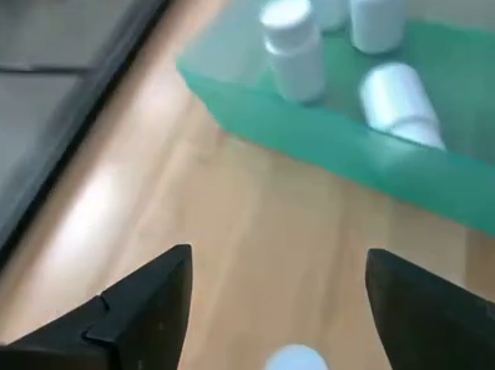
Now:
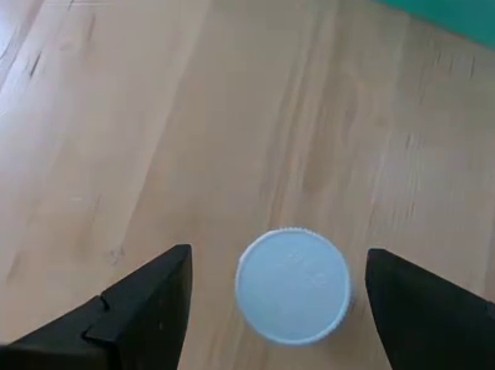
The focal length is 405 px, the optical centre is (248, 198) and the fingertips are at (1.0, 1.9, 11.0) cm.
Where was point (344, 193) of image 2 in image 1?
[348, 325]
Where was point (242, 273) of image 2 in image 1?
out of view
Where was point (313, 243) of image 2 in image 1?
[310, 356]
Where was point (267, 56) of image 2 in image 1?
[297, 227]
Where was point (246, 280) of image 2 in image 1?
out of view
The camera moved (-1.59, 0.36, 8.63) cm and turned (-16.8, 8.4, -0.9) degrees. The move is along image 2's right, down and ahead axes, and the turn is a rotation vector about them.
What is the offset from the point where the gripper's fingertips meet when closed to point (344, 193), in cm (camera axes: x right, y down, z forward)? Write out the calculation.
In image 1: (348, 325)
Lens distortion: small
With the camera's turn undone = (348, 325) rotated by (16.8, -8.4, 0.9) degrees = (282, 202)
Parallax in x = 282 - 344 = -62 px
Pixels from centre = 282 - 248 = 34 px
Depth = (focal length · move right - pixels from centre · move ahead) / parallax = (405 · (-1.59) - 34 · 8.63) / (-62) = (-643.95 - 293.42) / (-62) = -937.37 / (-62) = 15.1 cm
Right of the camera = (x - centre x) · depth / focal length = (344 - 248) · 15.1 / 405 = 3.6 cm
Down from the camera = (y - centre y) · depth / focal length = (193 - 198) · 15.1 / 405 = -0.2 cm
Offset = (right, down, depth) - fingertips = (3.6, -0.2, 15.1) - (1.0, 1.9, 11.0) = (2.6, -2.1, 4.1) cm
Between the fingers? no
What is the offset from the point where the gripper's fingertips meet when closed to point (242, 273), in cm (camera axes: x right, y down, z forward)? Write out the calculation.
In image 1: out of view, so can't triangulate
Depth by eye ≈ 10.1 cm
Right of the camera = (x - centre x) · depth / focal length = (242 - 248) · 10.1 / 405 = -0.1 cm
Down from the camera = (y - centre y) · depth / focal length = (273 - 198) · 10.1 / 405 = 1.9 cm
Offset = (right, down, depth) - fingertips = (-0.1, 1.9, 10.1) - (1.0, 1.9, 11.0) = (-1.1, 0.0, -0.9) cm
Between the fingers? yes
